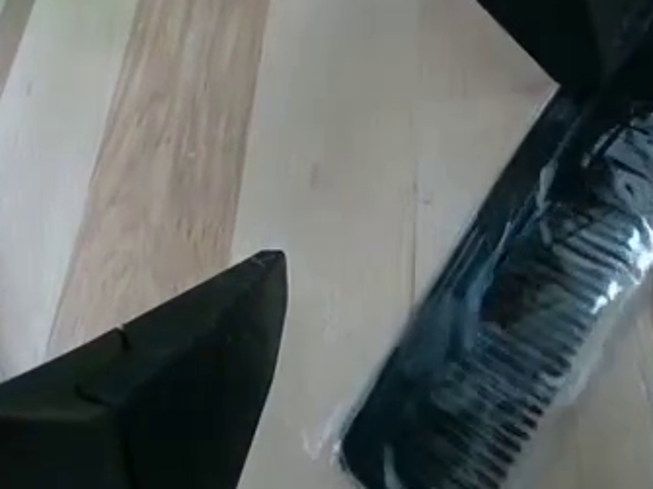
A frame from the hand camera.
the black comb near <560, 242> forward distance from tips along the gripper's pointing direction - 1.2 centimeters
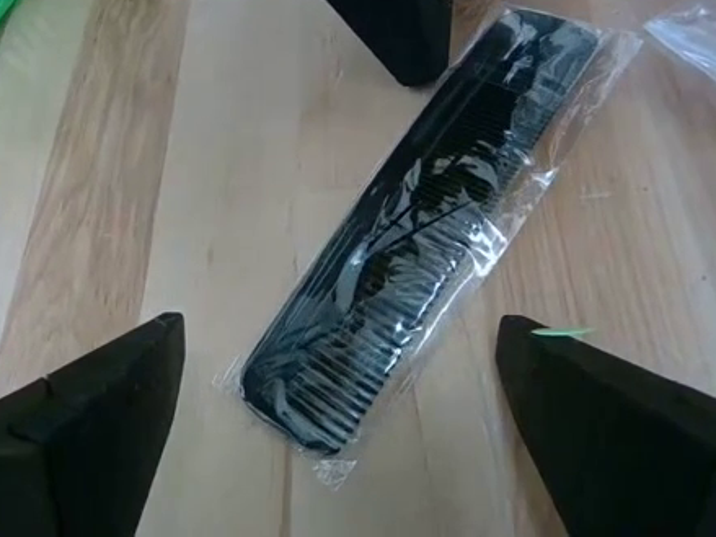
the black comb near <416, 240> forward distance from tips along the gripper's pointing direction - 2.4 centimeters
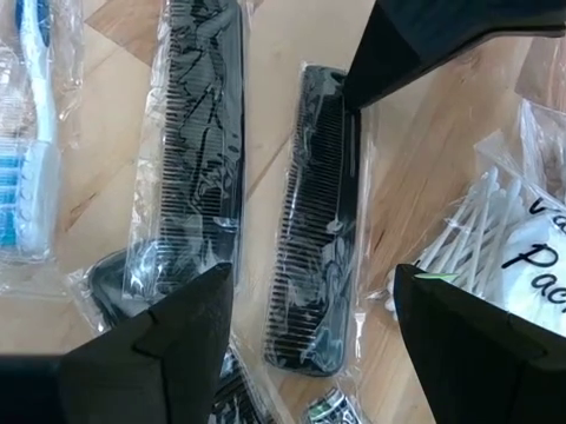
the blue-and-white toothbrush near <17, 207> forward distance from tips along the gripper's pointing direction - 1.3 centimeters
